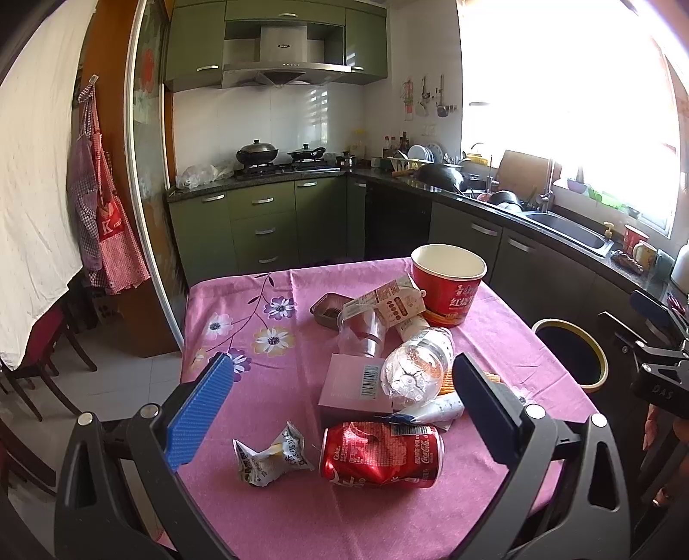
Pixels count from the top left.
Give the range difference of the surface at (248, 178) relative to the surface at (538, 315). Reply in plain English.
About 0.864 metres further away.
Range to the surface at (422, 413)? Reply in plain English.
0.224 metres from the camera.
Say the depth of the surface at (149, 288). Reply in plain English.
Looks like 1.051 metres.
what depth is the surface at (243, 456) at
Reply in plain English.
About 0.215 metres from the camera.
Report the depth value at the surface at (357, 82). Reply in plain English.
1.921 metres, roughly.
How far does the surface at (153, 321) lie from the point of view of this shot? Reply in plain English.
About 1.140 metres from the camera.
